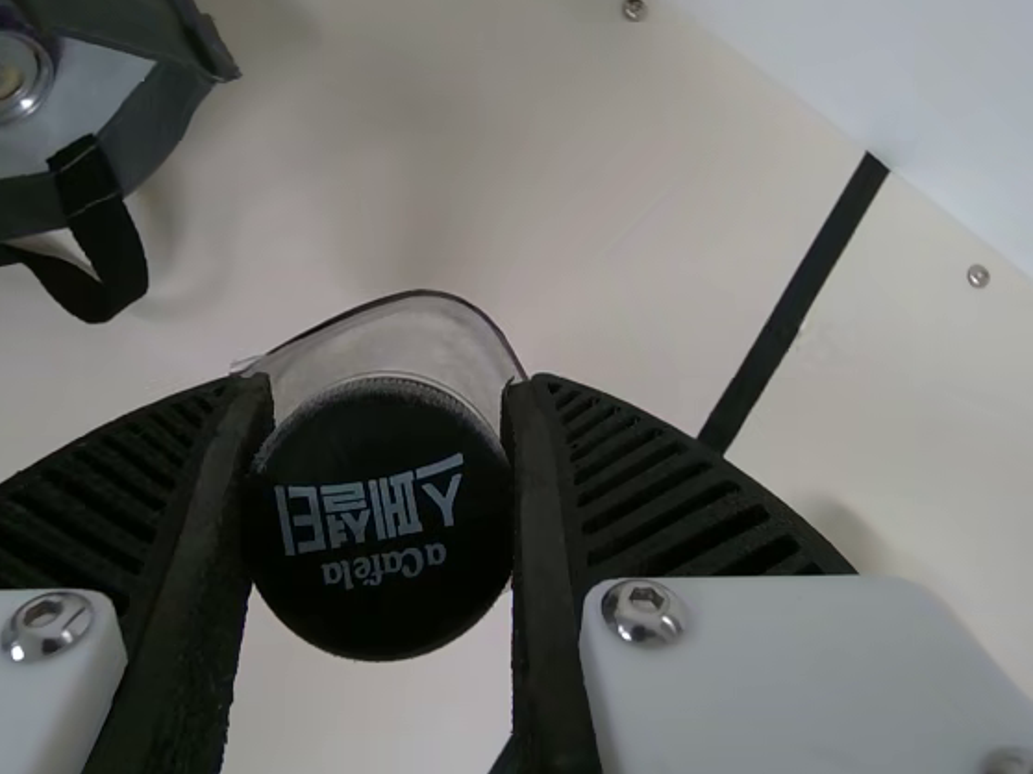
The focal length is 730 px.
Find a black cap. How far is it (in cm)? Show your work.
Pixel: (376, 504)
Endpoints: (378, 378), (378, 660)
Size in the image = 660 - 378 = 282 px
Physical size: about 3.9 cm
Distance = focal length * physical size / size in the image = 730 * 3.9 / 282 = 10.1 cm
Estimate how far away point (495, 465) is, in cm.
10.0
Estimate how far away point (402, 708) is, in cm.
35.9
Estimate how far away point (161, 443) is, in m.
0.098
